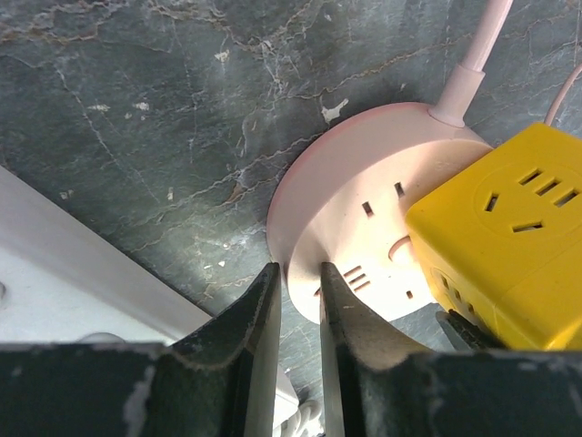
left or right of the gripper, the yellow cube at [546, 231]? To line up with the yellow cube at [546, 231], the gripper must shift right.
